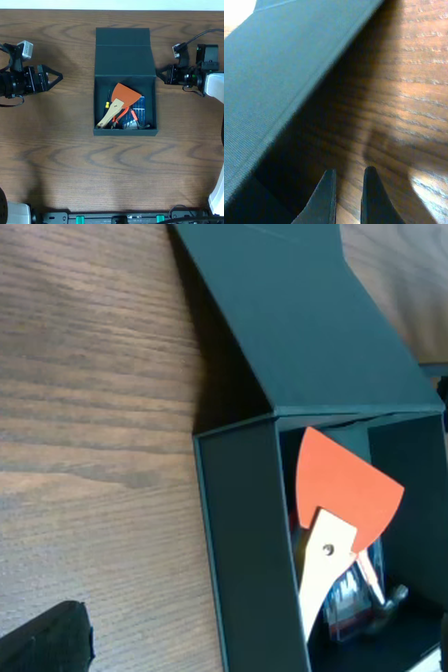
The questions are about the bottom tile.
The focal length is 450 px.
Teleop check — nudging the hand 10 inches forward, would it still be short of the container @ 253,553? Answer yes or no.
no

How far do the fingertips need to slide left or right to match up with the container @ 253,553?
left: 0.3 inches

